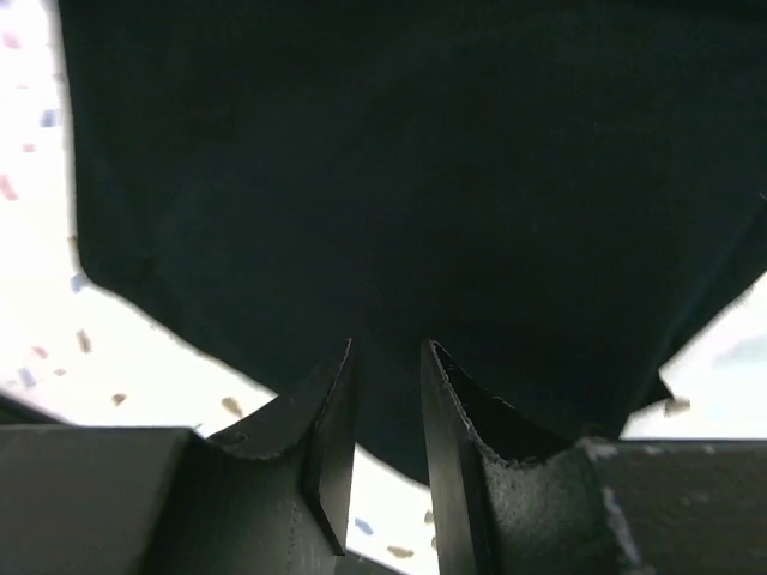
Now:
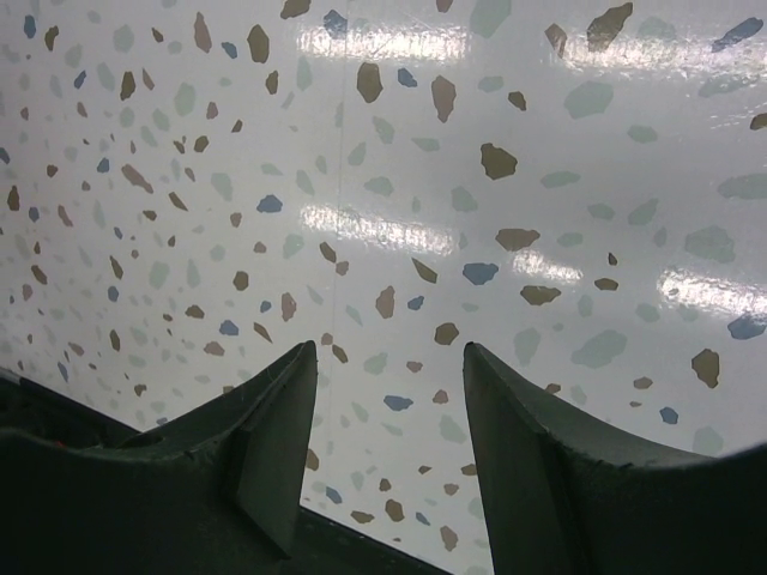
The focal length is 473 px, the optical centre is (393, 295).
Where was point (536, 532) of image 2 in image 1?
on the gripper
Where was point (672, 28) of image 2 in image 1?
out of view
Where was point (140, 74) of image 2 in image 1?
out of view
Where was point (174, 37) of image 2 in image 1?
out of view
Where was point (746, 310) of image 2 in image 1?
out of view
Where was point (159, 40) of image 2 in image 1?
out of view
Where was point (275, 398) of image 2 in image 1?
on the gripper
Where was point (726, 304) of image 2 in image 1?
out of view
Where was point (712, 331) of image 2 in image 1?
out of view
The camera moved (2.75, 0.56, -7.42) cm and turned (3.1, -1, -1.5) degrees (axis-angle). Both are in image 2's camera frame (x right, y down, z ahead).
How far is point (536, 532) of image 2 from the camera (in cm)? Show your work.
Same point in image 1: it moves with the camera, so can't triangulate
Estimated depth ≈ 8.0 cm
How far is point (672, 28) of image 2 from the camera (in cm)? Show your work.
Same point in image 1: out of view, so can't triangulate
Estimated depth ≈ 18.3 cm
